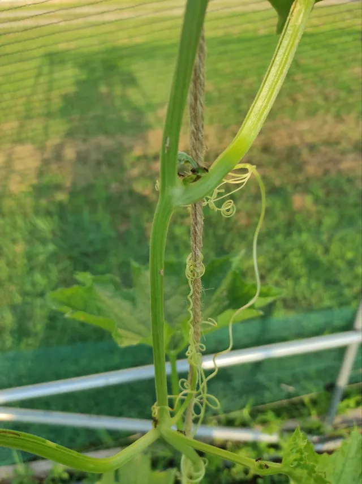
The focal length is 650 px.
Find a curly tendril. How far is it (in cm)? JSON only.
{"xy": [193, 272], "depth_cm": 36.3}
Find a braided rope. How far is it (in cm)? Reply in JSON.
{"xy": [196, 212], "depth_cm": 34.5}
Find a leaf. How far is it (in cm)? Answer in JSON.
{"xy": [135, 301], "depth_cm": 48.1}
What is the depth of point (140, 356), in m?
0.61
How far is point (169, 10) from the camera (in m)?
0.57
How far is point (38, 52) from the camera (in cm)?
55.5
